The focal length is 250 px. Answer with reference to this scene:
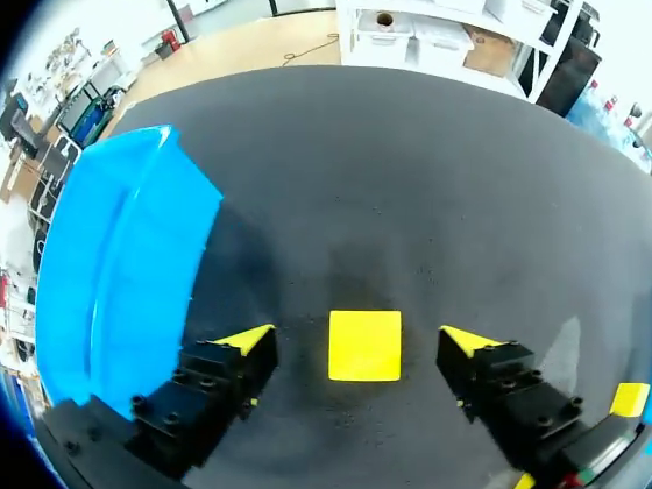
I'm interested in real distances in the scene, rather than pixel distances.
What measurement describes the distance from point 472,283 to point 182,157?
0.570ft

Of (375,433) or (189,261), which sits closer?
(375,433)

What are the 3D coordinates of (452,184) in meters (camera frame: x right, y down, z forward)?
(0.081, -0.039, 0.140)

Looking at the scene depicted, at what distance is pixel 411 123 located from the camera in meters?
0.160

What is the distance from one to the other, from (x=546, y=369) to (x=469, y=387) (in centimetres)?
9.4

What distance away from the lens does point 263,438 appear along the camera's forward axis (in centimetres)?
10.8

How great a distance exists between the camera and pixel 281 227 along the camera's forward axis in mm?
147

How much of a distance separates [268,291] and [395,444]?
0.114 metres

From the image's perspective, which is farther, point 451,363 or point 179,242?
point 179,242

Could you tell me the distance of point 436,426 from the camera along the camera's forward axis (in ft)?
0.317

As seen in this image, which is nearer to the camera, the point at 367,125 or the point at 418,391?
the point at 418,391

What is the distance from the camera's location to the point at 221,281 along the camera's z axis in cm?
14.2

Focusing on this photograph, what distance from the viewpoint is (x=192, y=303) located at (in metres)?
0.140

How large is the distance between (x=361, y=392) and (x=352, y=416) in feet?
0.050

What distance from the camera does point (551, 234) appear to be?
11.7cm

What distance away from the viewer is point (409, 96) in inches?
6.74

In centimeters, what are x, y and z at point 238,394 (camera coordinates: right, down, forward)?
(-3.3, 5.3, 7.2)

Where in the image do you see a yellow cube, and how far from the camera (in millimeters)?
[365, 352], 92 millimeters
